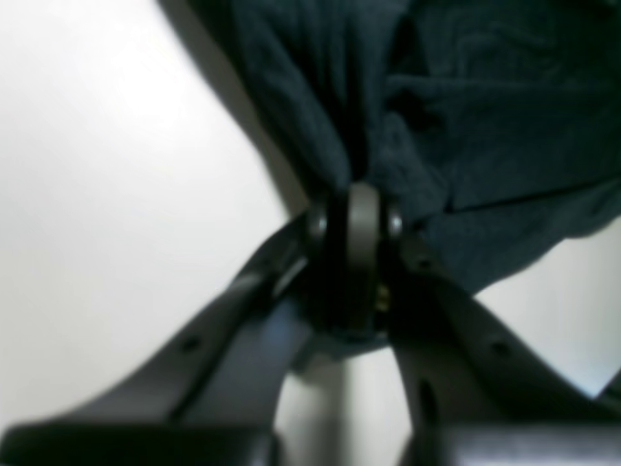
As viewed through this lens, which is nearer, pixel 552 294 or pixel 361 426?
pixel 361 426

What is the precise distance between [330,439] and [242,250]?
7.7 cm

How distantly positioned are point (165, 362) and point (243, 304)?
0.018 meters

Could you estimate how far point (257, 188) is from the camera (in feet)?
0.396

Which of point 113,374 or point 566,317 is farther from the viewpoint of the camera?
point 566,317

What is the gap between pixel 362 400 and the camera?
13.5 cm

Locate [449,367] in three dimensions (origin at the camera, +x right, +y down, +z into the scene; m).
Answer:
(0.026, 0.025, 0.063)

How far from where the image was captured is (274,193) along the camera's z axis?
12.3 cm

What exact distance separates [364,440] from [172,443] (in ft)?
0.384

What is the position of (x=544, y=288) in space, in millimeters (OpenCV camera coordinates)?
(148, 35, 207)

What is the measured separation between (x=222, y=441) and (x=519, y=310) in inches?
8.02

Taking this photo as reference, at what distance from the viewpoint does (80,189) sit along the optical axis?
9.9cm

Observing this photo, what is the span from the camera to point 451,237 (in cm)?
15.7

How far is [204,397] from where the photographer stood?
0.056 meters

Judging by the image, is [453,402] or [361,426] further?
[361,426]

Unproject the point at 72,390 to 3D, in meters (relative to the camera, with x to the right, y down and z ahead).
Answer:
(-0.060, 0.040, 0.094)

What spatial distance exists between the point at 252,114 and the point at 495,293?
0.153 m

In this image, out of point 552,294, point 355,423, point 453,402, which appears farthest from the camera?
point 552,294

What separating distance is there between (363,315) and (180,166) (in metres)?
0.071

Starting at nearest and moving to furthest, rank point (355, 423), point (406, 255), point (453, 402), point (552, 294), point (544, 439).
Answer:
point (544, 439) → point (453, 402) → point (406, 255) → point (355, 423) → point (552, 294)

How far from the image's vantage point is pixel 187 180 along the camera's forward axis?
11.1 centimetres

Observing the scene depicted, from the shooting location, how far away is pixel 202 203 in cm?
11.2

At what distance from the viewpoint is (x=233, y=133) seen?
119 millimetres
